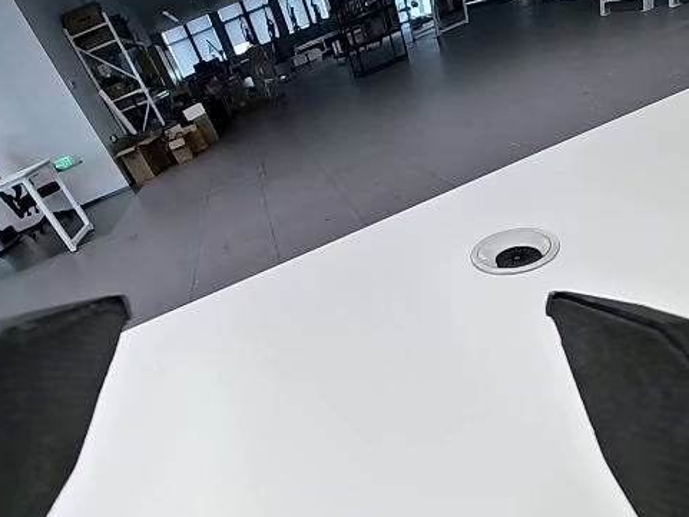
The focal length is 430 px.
Looking at this photo, what's the depth of the spot at pixel (547, 464)? [inches] Tell me briefly.

Approximately 7.3 inches.

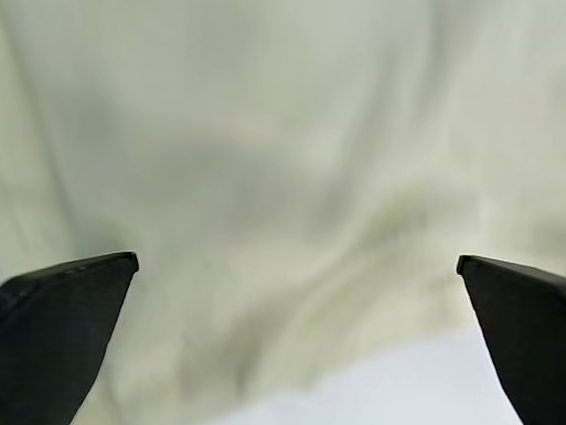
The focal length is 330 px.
Looking at this photo, what's the depth of the spot at pixel (541, 343)? [inches] Tell me briefly.

Approximately 2.4 inches.

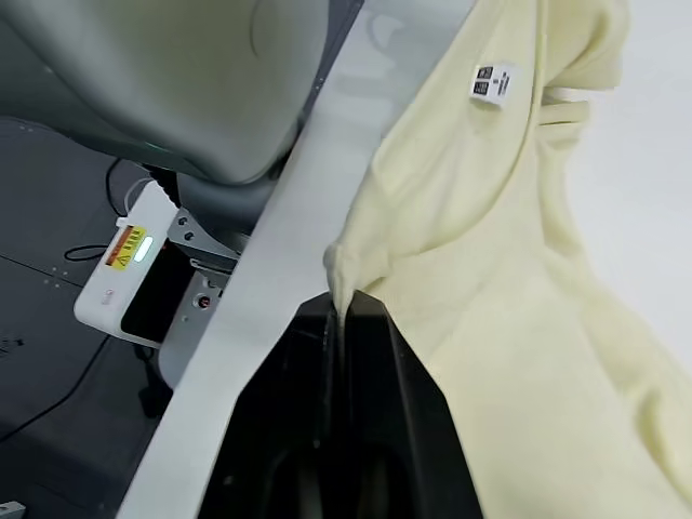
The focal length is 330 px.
Looking at this photo, what's the depth of the spot at pixel (141, 23)? [inches] Tell me briefly.

Approximately 3.4 inches.

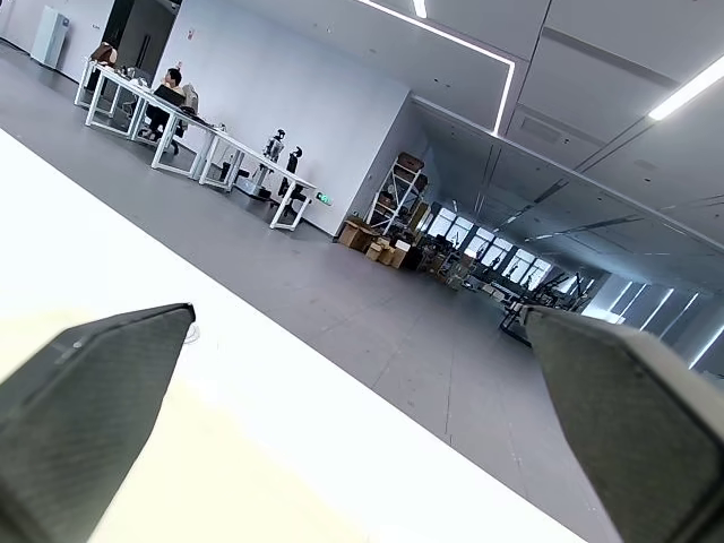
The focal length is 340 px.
Looking at this photo, what's the depth of the spot at pixel (336, 393)? [inches] Tell me briefly.

Approximately 15.5 inches.

